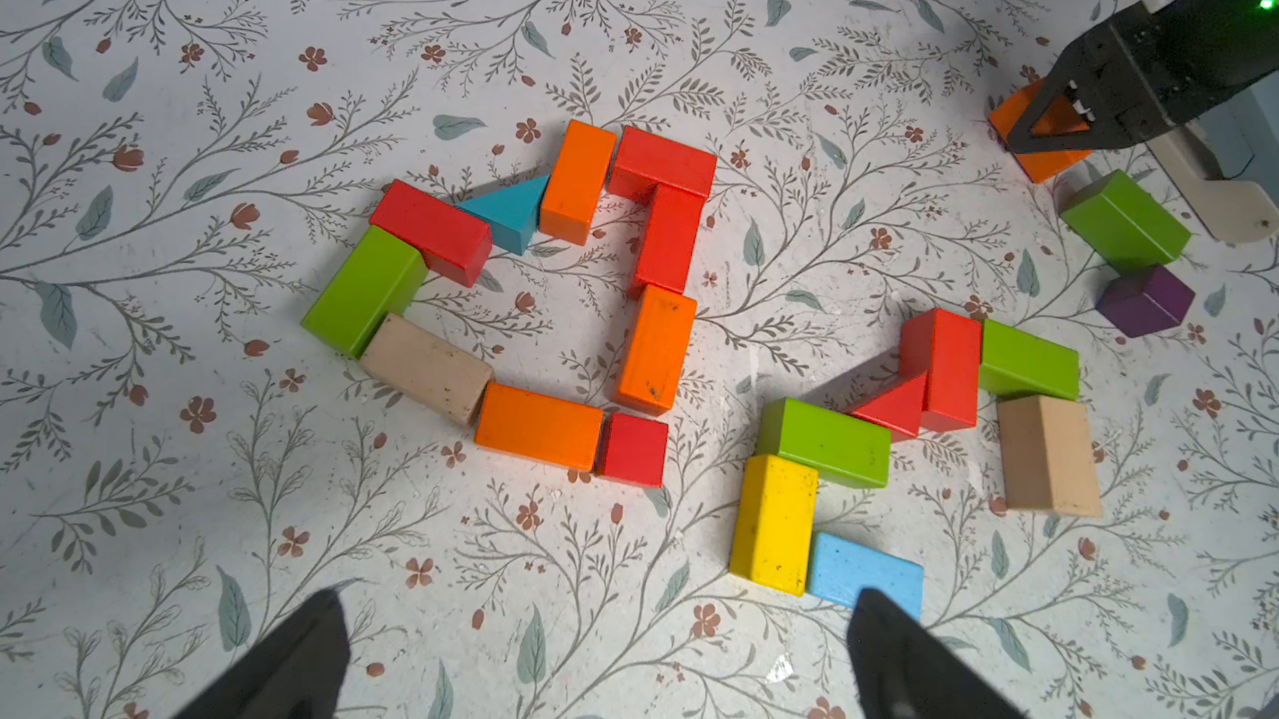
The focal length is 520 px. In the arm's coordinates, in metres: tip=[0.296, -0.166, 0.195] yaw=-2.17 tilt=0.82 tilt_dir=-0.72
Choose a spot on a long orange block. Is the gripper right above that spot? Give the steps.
Long orange block: pixel (669, 312)
Where the gripper would land: (550, 554)
Gap right in the image: about 0.059 m
Gap up in the image: about 0.113 m
Image right, in the arm's axes = (cos(yaw), sin(yaw)) = (cos(-2.17), sin(-2.17)) = (-0.564, -0.826)
Image up, in the arm's axes = (-sin(yaw), cos(yaw)) = (0.826, -0.564)
Move = gap right * image right + gap up * image up = 0.059 * (-0.564, -0.826) + 0.113 * (0.826, -0.564) = (0.060, -0.112) m
Target = tip + move = (0.296, -0.166) + (0.060, -0.112) = (0.356, -0.278) m
Distance to move = sqrt(0.060^2 + (-0.112)^2) = 0.127 m
Lined up (within 0.02 m)? 0.127 >= 0.02, so no
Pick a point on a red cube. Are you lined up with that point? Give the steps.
Red cube: pixel (633, 455)
Where the gripper would land: (550, 554)
Gap right in the image: about 0.038 m
Gap up in the image: about 0.043 m
Image right, in the arm's axes = (cos(yaw), sin(yaw)) = (cos(-2.17), sin(-2.17)) = (-0.564, -0.826)
Image up, in the arm's axes = (-sin(yaw), cos(yaw)) = (0.826, -0.564)
Move = gap right * image right + gap up * image up = 0.038 * (-0.564, -0.826) + 0.043 * (0.826, -0.564) = (0.014, -0.056) m
Target = tip + move = (0.296, -0.166) + (0.014, -0.056) = (0.310, -0.222) m
Distance to move = sqrt(0.014^2 + (-0.056)^2) = 0.058 m
Lined up (within 0.02 m)? 0.058 >= 0.02, so no
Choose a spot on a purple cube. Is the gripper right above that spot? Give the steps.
Purple cube: pixel (1143, 302)
Where the gripper would land: (550, 554)
Gap right in the image: about 0.371 m
Gap up in the image: about 0.135 m
Image right, in the arm's axes = (cos(yaw), sin(yaw)) = (cos(-2.17), sin(-2.17)) = (-0.564, -0.826)
Image up, in the arm's axes = (-sin(yaw), cos(yaw)) = (0.826, -0.564)
Move = gap right * image right + gap up * image up = 0.371 * (-0.564, -0.826) + 0.135 * (0.826, -0.564) = (-0.098, -0.383) m
Target = tip + move = (0.296, -0.166) + (-0.098, -0.383) = (0.198, -0.549) m
Distance to move = sqrt((-0.098)^2 + (-0.383)^2) = 0.395 m
Lined up (within 0.02 m)? 0.395 >= 0.02, so no
